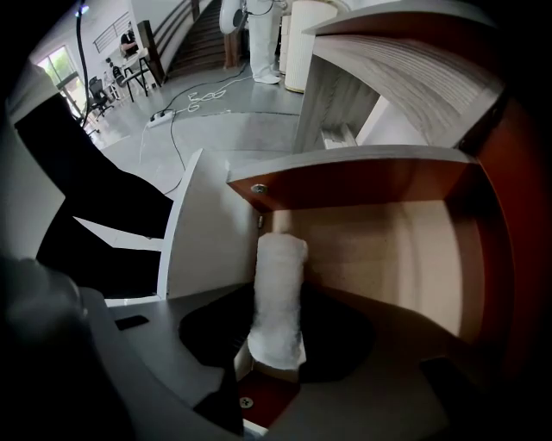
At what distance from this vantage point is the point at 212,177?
3.19 inches

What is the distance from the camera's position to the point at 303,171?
0.079m

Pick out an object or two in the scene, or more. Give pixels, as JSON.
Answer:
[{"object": "open drawer", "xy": [388, 250]}]

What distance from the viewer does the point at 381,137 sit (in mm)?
437

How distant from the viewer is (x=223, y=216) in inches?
3.52

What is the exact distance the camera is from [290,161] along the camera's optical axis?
8.0 centimetres

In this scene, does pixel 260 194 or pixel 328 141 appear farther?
pixel 328 141

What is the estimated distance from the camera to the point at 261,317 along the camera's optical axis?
0.085 meters

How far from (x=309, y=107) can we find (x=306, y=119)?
0.211 ft

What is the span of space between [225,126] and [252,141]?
0.633 feet

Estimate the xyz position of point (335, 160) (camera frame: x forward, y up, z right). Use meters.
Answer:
(0.068, 0.034, 0.033)

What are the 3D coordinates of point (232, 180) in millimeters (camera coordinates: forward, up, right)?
(92, 28, -34)

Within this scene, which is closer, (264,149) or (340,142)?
(340,142)

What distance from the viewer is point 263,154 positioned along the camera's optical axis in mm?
842

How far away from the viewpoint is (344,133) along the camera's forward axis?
0.548 meters

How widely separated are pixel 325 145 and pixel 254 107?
47.9 centimetres

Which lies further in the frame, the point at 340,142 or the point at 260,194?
the point at 340,142

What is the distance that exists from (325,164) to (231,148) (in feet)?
3.076
